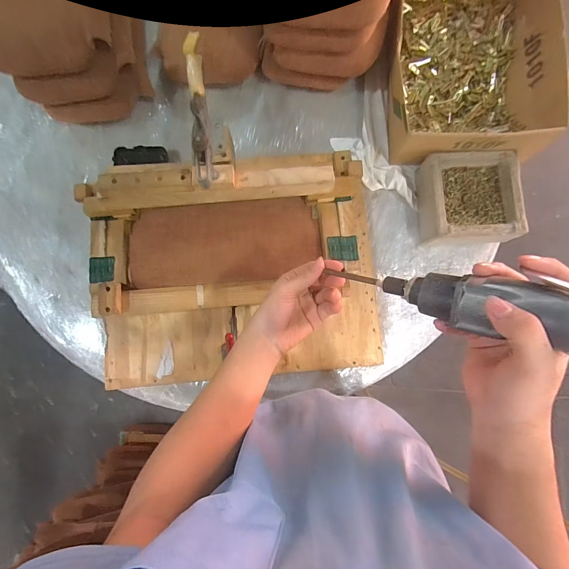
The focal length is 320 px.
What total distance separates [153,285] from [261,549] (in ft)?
1.580

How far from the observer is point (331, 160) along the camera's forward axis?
620 mm

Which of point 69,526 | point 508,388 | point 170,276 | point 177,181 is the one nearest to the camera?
point 508,388

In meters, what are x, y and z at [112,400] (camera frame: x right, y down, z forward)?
(-0.757, 0.512, 1.393)

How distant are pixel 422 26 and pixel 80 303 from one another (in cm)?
93.1

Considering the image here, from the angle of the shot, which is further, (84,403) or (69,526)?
(84,403)

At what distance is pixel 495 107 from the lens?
0.682m

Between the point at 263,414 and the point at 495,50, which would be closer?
the point at 263,414

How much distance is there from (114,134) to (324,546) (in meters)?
0.796

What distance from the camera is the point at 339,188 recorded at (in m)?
0.591

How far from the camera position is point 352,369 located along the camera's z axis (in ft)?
2.084

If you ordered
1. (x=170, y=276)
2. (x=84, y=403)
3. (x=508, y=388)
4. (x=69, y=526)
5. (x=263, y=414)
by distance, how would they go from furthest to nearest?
(x=84, y=403), (x=69, y=526), (x=170, y=276), (x=263, y=414), (x=508, y=388)

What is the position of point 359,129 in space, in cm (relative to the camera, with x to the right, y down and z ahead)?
(16.4, -34.0, 69.3)

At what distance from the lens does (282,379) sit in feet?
2.096

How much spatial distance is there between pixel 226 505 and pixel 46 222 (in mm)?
683

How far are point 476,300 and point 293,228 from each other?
0.378m

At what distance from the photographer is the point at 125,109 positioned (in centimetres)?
64.3

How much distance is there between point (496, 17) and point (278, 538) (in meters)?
1.017

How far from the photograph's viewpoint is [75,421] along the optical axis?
1.396 m

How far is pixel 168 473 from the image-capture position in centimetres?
31.9

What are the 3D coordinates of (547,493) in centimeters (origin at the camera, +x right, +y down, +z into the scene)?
(22.7, 18.0, 27.3)

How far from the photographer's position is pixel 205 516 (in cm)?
20.6

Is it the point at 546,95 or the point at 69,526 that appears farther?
the point at 69,526
